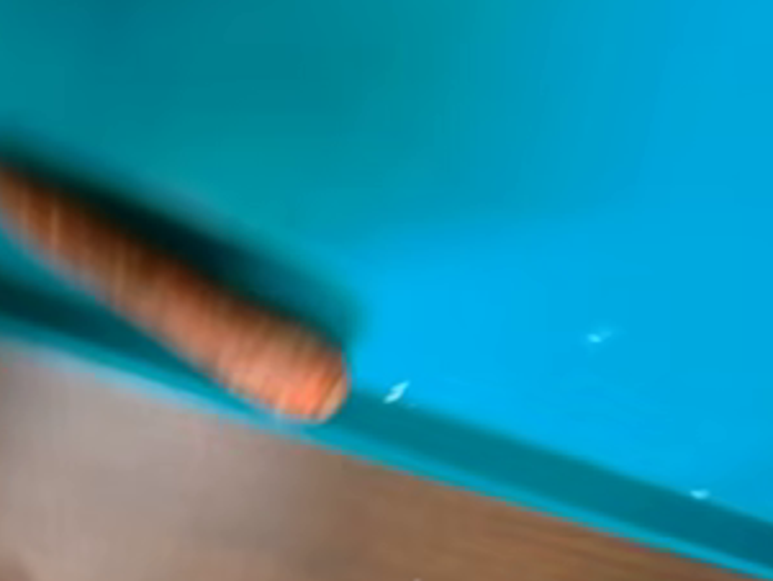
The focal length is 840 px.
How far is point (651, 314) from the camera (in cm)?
25.7
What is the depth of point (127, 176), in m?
0.229
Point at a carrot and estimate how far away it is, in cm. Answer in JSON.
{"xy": [258, 353], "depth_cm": 23.0}
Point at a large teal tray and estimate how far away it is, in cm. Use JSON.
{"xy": [681, 152], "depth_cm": 22.8}
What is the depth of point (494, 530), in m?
0.311
